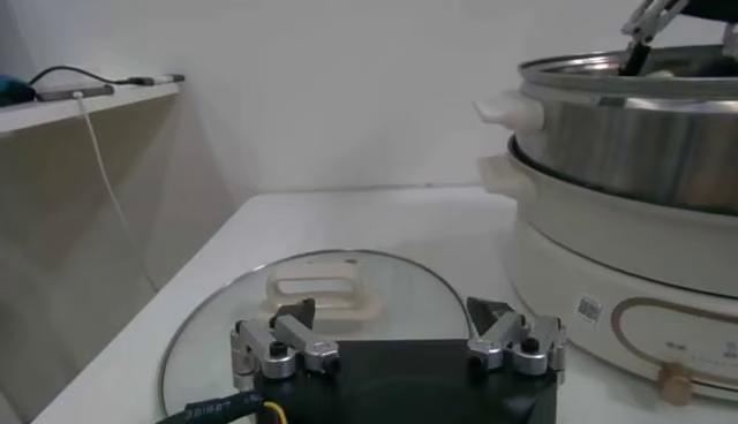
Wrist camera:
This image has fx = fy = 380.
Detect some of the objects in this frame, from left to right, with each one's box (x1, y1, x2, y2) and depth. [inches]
1. white wall shelf: [0, 83, 179, 134], 15.0 in
2. glass pot lid: [158, 250, 470, 415], 13.6 in
3. stainless steel steamer pot: [477, 46, 738, 214], 8.3 in
4. white electric cooker: [480, 153, 738, 403], 11.0 in

